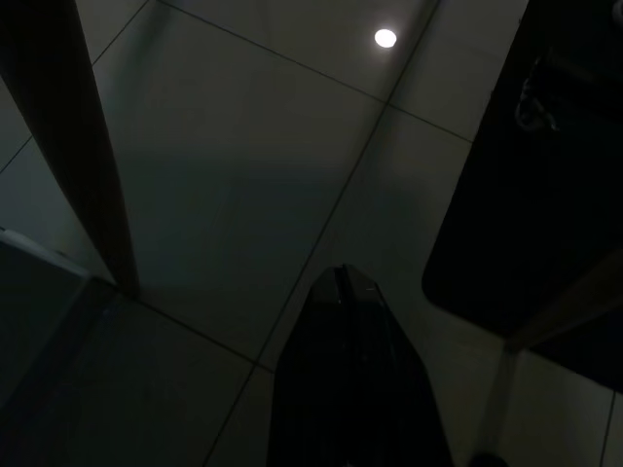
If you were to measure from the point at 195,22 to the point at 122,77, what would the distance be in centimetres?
22.0

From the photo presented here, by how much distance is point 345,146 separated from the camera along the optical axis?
2.816 ft

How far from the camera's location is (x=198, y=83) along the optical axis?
2.878 feet

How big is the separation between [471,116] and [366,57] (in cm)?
28.2

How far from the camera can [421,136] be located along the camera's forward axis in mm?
879

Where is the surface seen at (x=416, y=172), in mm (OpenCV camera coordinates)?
(216, -125, 849)

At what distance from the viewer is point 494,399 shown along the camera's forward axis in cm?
70.7

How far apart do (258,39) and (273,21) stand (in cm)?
6.5

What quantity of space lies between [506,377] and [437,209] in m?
0.34

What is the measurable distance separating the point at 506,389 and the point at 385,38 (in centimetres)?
82.0

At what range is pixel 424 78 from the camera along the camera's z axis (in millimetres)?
930

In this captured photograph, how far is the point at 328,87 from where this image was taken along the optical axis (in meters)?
0.90

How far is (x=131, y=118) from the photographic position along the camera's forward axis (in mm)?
836

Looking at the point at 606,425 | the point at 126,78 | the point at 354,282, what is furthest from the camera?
the point at 126,78

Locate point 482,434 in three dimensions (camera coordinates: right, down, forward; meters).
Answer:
(0.292, 0.358, 0.685)

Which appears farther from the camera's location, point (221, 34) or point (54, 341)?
point (221, 34)

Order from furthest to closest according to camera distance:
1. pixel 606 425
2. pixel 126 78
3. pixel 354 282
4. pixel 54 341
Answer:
pixel 126 78, pixel 606 425, pixel 54 341, pixel 354 282

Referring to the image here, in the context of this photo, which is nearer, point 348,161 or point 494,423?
point 494,423

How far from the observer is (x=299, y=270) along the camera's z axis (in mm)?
761

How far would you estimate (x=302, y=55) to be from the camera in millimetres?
924

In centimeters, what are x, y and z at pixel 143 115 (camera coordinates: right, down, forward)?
(-37.0, -24.8, 84.1)

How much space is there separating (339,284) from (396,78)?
93.2 cm

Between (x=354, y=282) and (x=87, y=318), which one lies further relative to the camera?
(x=87, y=318)
